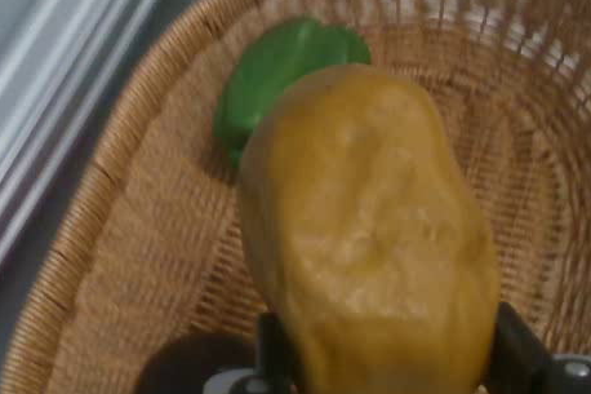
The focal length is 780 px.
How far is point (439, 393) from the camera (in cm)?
16.2
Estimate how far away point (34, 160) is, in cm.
50.3
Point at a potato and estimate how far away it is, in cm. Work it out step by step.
Location: (367, 240)
Opposite edges: (261, 294), (477, 200)
Apparent size = √((477 − 261)² + (294 − 200)²) = 236 px
True size ≈ 5.1 cm
Distance = focal length × true size / apparent size = 780 × 5.1 / 236 = 16.9 cm
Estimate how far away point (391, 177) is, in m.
0.162
